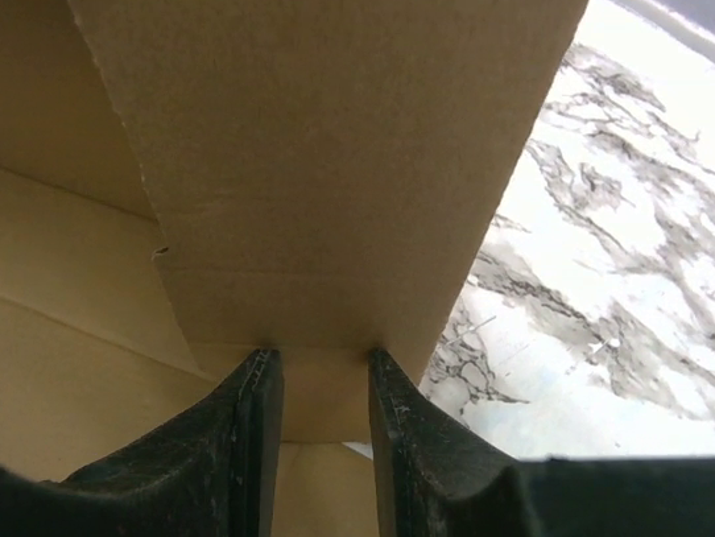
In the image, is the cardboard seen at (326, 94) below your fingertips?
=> no
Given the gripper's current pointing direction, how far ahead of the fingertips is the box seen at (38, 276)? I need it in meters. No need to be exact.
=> 0.08
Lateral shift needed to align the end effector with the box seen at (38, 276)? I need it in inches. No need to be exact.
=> left by 5
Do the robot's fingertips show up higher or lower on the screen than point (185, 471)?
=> higher
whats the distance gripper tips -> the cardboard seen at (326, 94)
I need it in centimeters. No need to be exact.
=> 8
